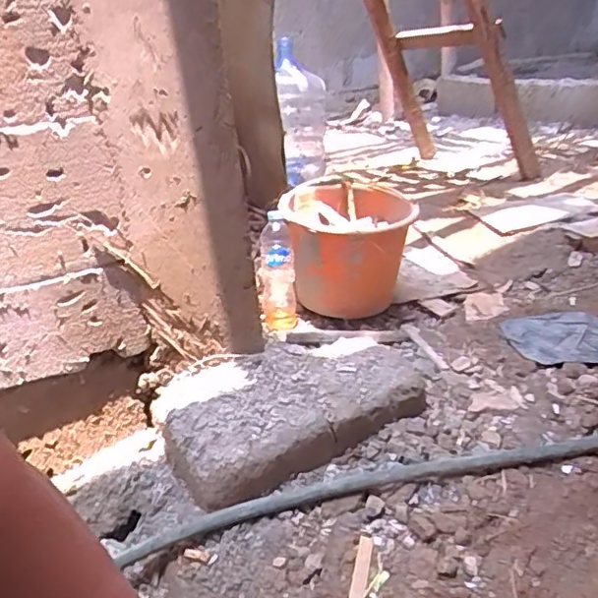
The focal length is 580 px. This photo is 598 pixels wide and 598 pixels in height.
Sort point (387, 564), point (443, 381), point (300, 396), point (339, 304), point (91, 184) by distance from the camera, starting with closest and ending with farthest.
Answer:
point (387, 564), point (91, 184), point (300, 396), point (443, 381), point (339, 304)

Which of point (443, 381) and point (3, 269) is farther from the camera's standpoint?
point (443, 381)

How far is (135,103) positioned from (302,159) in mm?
1555

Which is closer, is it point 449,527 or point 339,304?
point 449,527

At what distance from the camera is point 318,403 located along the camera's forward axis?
917 millimetres

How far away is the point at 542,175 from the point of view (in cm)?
207.0

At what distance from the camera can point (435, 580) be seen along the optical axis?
2.382 feet

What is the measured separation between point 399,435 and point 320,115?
1695 millimetres

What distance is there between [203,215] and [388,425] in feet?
1.51

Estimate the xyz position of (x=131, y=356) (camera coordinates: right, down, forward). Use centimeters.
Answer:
(-27.5, 9.4, 95.6)

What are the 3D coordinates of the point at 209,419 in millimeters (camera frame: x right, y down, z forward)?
(-138, 186, 901)

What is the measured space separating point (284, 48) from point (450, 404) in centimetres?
169.6

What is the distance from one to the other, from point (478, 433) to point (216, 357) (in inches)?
17.92

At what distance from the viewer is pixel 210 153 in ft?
3.10

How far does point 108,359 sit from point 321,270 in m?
0.49

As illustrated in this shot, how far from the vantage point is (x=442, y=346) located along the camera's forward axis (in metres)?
1.17

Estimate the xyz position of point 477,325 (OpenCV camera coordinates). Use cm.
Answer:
(38.5, 5.6, 125.6)

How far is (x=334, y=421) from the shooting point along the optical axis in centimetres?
89.4

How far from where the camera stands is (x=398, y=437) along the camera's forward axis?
0.93 metres

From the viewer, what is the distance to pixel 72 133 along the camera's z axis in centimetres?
80.8

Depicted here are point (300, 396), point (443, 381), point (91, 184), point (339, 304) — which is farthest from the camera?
point (339, 304)

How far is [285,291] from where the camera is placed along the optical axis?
126.3 cm

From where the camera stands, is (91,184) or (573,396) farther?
(573,396)
